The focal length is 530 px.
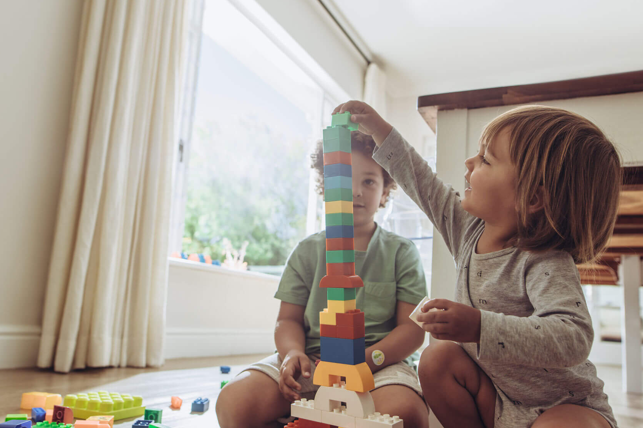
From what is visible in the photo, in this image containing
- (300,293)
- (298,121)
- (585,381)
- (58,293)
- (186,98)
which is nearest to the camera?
(585,381)

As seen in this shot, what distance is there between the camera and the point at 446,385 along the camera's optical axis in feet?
2.65

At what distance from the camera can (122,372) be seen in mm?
1765

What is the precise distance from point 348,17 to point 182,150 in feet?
6.95

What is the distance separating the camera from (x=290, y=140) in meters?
4.24

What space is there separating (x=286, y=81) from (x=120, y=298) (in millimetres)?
2521

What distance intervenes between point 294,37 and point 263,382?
294 cm

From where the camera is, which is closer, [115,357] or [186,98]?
[115,357]

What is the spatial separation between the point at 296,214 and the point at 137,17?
241 cm

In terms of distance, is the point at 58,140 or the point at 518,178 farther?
the point at 58,140

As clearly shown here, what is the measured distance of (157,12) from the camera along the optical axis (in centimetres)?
216

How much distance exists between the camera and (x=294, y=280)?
122 centimetres

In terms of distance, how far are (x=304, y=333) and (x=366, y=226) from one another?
11.2 inches

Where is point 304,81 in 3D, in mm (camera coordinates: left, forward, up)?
(134, 4043, 1007)

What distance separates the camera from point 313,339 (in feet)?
3.84

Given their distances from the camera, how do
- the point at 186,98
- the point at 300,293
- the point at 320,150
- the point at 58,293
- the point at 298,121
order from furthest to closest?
the point at 298,121, the point at 186,98, the point at 58,293, the point at 320,150, the point at 300,293

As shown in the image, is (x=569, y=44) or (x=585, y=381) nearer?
(x=585, y=381)

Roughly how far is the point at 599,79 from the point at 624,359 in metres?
1.70

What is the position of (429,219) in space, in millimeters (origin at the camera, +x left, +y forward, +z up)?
(-206, 1005, -12)

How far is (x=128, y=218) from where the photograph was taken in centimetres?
200

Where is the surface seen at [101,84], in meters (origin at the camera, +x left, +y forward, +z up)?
(0.80, 1.92, 0.47)

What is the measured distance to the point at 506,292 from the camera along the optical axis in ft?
2.62

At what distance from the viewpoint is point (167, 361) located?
2.26 meters
